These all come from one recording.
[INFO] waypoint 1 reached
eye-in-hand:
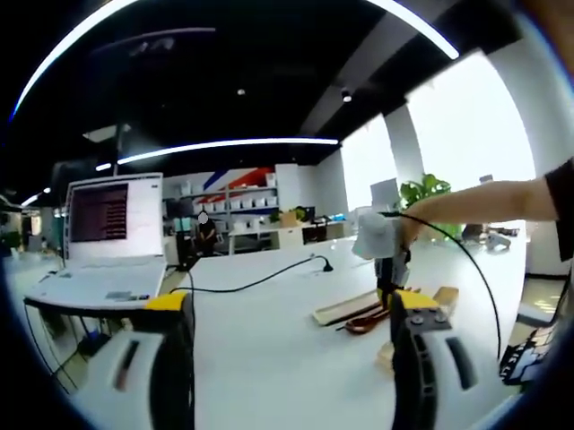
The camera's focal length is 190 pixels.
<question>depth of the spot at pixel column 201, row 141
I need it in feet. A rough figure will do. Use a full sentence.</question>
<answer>The estimated depth of the spot at pixel column 201, row 141 from the camera is 11 feet.</answer>
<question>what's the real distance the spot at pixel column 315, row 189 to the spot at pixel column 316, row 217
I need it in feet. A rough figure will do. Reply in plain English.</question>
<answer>Straight-line distance, the spot at pixel column 315, row 189 to the spot at pixel column 316, row 217: 7 feet.</answer>
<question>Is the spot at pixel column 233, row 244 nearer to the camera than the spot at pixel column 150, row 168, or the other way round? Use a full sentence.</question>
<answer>In this photo, of the spot at pixel column 150, row 168 and the spot at pixel column 233, row 244, the one closer to the camera is the spot at pixel column 233, row 244.</answer>
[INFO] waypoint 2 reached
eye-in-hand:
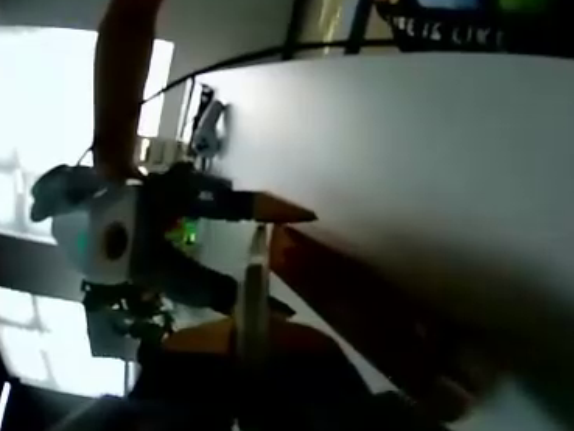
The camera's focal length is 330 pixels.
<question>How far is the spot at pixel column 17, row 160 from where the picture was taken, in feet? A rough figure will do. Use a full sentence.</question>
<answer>The distance from the camera to the spot at pixel column 17, row 160 is 6 feet.</answer>
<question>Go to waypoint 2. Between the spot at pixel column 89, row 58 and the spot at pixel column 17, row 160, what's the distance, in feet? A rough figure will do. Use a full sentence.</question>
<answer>The direct distance between the spot at pixel column 89, row 58 and the spot at pixel column 17, row 160 works out to 3 feet.</answer>
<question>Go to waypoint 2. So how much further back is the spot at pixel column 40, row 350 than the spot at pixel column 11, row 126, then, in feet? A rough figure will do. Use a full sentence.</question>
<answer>The difference in camera distance, the spot at pixel column 40, row 350 minus the spot at pixel column 11, row 126, is 3 feet.</answer>
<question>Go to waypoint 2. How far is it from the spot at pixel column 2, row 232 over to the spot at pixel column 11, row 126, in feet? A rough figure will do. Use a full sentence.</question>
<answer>The vector from the spot at pixel column 2, row 232 to the spot at pixel column 11, row 126 has a length of 3 feet.</answer>
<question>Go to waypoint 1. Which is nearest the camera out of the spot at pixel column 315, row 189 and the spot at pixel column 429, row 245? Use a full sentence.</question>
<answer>Of the spot at pixel column 315, row 189 and the spot at pixel column 429, row 245, the one in front from the camera's view is the spot at pixel column 429, row 245.</answer>
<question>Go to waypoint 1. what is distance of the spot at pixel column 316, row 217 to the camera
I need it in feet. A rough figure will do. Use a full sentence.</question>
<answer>The range from the camera to the spot at pixel column 316, row 217 is 11 feet.</answer>
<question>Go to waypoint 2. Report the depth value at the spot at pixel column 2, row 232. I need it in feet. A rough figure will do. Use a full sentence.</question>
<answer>The camera depth at the spot at pixel column 2, row 232 is 6 feet.</answer>
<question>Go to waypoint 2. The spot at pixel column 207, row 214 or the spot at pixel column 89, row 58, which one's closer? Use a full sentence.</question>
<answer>Checking the spot at pixel column 89, row 58 against the spot at pixel column 207, row 214, the one with less depth is the spot at pixel column 207, row 214.</answer>
